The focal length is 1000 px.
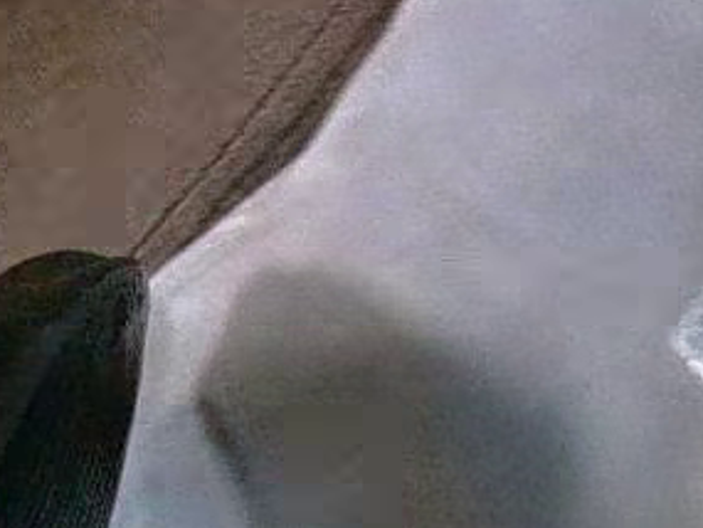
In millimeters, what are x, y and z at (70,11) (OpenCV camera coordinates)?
(-51, -46, 181)

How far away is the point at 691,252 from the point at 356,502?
5.3cm

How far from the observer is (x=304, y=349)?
0.12 meters

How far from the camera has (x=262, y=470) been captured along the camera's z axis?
110mm

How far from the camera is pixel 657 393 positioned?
4.68 inches

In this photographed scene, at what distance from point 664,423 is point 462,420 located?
24mm

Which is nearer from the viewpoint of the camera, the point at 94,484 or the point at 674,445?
the point at 94,484

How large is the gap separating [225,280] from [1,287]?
3.6 centimetres

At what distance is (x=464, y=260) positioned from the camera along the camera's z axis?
0.421 ft

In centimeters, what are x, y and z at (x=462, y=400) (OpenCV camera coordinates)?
(1.3, 1.6, 12.1)

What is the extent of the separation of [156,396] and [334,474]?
2.1cm

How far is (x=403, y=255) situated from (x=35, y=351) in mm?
59

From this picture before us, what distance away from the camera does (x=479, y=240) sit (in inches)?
5.11

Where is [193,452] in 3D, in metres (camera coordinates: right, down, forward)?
(-0.017, 0.020, 0.109)

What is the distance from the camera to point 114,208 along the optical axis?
178 millimetres

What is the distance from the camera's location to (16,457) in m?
0.07

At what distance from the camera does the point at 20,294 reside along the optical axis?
9.0cm

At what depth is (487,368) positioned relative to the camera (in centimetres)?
12.3

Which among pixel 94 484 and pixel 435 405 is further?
pixel 435 405

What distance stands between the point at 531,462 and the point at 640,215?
0.04m
